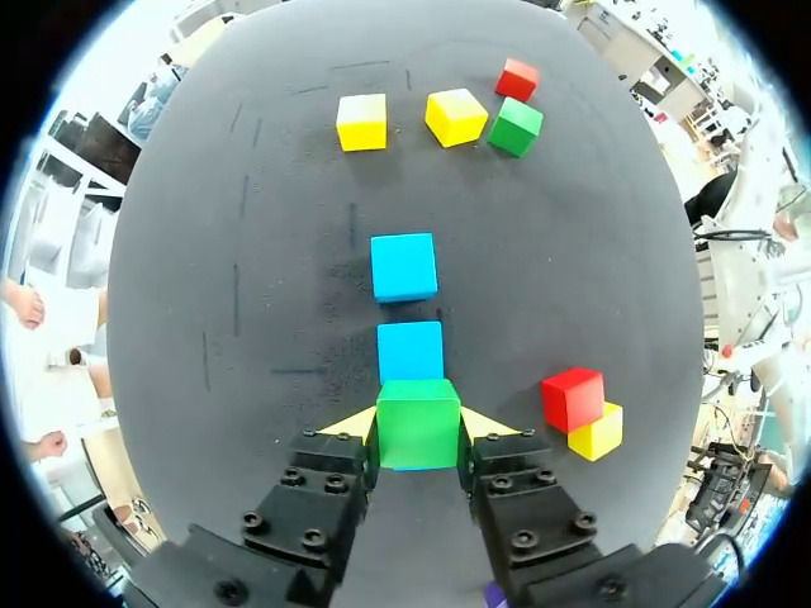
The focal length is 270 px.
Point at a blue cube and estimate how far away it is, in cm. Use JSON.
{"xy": [403, 262], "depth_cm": 12.7}
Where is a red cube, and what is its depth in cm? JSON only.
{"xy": [573, 393], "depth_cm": 12.8}
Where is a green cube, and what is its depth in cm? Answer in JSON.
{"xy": [418, 411], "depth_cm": 9.0}
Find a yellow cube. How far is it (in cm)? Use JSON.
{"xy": [361, 113], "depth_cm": 13.2}
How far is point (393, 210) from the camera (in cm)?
15.9
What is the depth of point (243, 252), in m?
0.151
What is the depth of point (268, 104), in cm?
16.0
